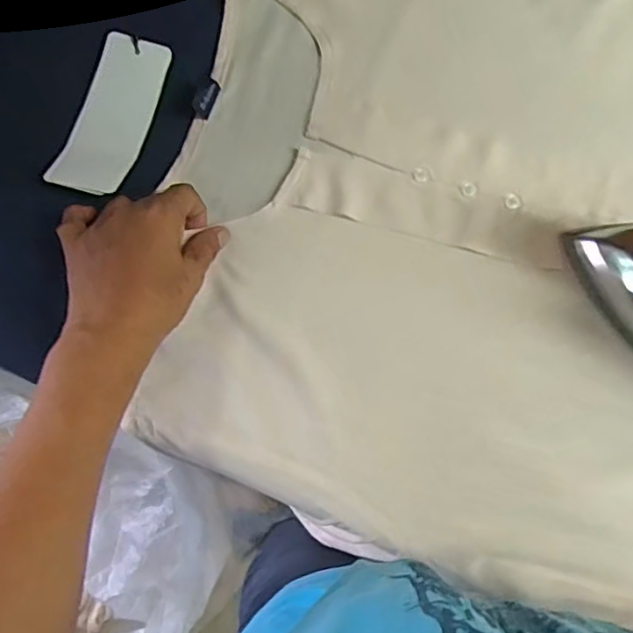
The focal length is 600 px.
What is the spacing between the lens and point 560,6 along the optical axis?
0.438 m

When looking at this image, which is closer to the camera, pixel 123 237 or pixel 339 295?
pixel 123 237

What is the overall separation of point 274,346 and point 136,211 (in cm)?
11.8

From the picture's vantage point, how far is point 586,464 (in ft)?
1.250

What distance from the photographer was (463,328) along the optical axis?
0.398 m

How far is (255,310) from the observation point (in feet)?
1.288

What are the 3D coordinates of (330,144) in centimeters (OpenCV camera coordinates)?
(0.9, -11.9, 41.6)

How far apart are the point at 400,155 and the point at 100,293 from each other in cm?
21.9

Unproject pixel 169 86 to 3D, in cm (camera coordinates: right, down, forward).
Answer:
(-10.2, -16.0, 42.0)

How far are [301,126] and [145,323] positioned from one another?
0.606 feet

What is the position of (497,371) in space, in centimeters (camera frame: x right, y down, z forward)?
(11.8, 3.6, 39.4)

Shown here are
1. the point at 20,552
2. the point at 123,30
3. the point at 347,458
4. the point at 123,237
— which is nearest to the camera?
the point at 20,552

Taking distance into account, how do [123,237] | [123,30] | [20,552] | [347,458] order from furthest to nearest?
1. [123,30]
2. [347,458]
3. [123,237]
4. [20,552]

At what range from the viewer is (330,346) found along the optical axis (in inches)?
15.44

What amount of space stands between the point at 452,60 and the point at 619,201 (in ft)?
0.497

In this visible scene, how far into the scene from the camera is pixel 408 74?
1.396 ft

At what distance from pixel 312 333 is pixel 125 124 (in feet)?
0.629

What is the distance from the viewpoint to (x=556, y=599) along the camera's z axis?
36.1 cm

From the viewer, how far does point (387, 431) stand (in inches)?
15.21

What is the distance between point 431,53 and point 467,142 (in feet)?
0.233

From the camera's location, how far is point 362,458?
0.381 meters

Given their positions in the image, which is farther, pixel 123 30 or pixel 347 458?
pixel 123 30

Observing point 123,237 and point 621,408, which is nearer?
point 123,237
